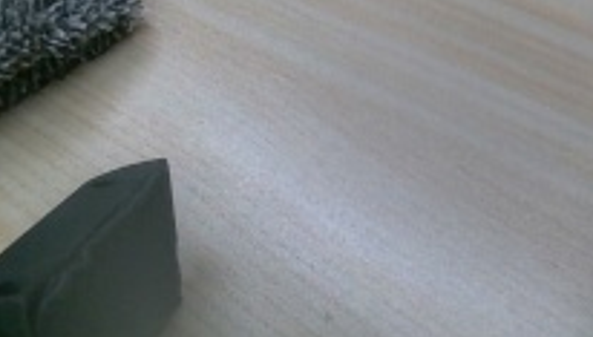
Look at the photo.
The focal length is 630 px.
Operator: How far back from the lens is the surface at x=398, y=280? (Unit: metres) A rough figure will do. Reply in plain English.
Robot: The surface at x=398, y=280 appears at a camera distance of 0.10 m.
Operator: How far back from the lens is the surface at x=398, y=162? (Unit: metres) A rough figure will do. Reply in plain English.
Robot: The surface at x=398, y=162 appears at a camera distance of 0.11 m.
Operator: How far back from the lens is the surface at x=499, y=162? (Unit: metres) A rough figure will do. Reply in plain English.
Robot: The surface at x=499, y=162 appears at a camera distance of 0.11 m.
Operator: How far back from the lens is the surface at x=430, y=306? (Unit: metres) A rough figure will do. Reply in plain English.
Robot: The surface at x=430, y=306 appears at a camera distance of 0.10 m.
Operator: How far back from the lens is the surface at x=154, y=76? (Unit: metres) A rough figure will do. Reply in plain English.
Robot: The surface at x=154, y=76 appears at a camera distance of 0.13 m.
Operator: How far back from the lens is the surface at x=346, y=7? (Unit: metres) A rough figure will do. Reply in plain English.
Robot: The surface at x=346, y=7 appears at a camera distance of 0.13 m.
